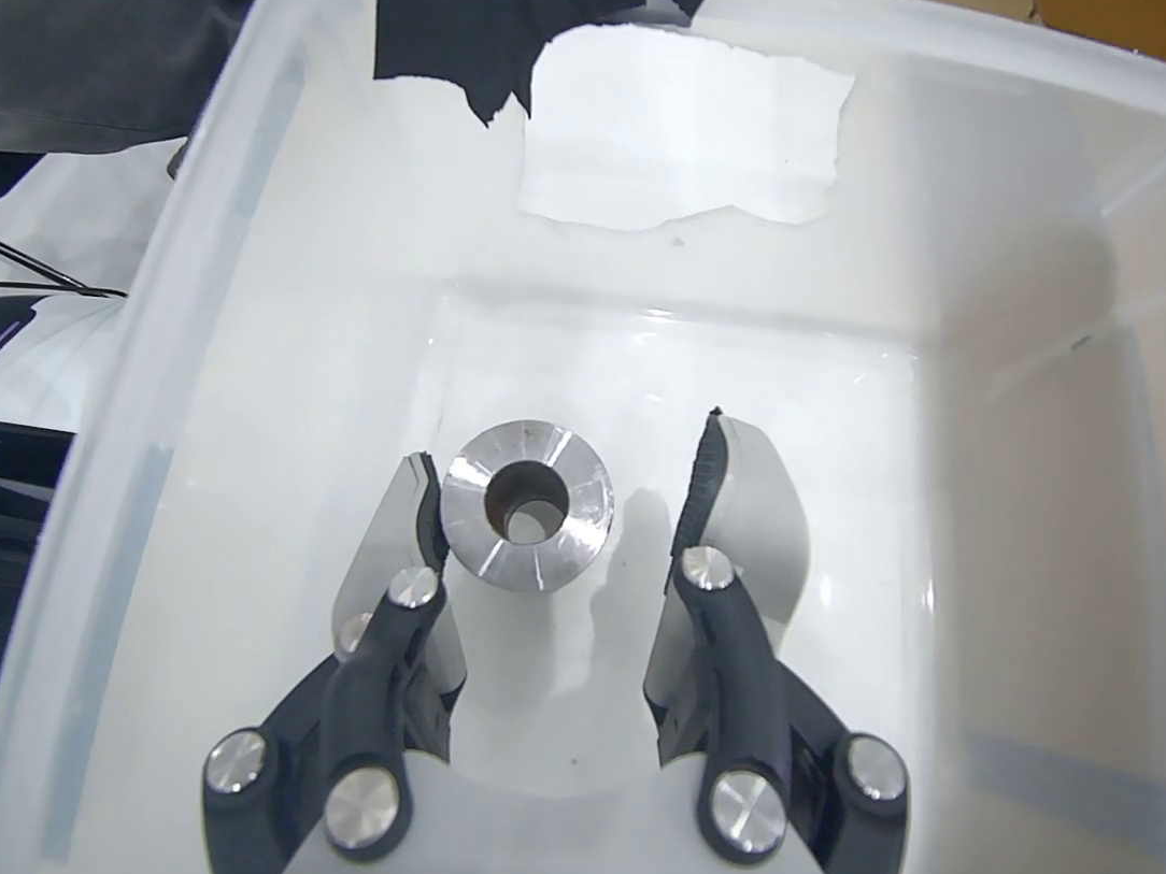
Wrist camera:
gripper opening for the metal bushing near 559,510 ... 4 cm
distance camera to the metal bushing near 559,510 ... 12 cm
